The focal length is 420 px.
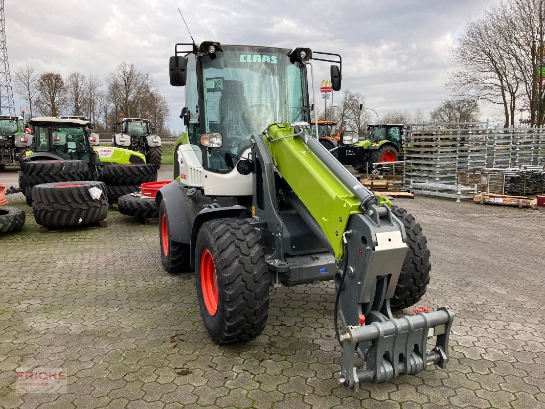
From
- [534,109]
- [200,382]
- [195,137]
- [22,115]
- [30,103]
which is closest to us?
[200,382]

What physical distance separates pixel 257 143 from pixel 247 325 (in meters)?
1.67

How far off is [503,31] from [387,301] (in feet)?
82.9

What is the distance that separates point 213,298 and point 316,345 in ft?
3.60

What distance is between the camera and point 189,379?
3232 mm

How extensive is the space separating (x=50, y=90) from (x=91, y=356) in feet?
143

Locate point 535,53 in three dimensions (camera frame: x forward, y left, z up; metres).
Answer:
(21.91, -13.79, 7.93)

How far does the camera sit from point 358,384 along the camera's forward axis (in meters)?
2.75

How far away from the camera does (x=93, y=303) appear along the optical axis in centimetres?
471

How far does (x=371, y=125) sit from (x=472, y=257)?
1563 centimetres

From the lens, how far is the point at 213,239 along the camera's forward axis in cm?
365

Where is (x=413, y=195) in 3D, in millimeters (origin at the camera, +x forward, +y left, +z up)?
(13891, -4708, 315)

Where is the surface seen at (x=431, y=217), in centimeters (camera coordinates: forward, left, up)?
(1038, -396, -31)

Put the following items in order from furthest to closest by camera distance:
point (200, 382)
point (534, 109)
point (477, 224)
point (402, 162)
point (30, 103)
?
point (30, 103) → point (534, 109) → point (402, 162) → point (477, 224) → point (200, 382)

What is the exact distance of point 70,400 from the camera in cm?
298

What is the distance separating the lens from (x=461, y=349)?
3.69 meters

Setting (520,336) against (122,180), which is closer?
(520,336)

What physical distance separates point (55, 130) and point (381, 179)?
1084 cm

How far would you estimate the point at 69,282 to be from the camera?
539cm

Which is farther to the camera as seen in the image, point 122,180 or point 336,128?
point 336,128

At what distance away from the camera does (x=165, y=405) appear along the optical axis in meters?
2.94

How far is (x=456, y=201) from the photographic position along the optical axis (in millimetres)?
12766
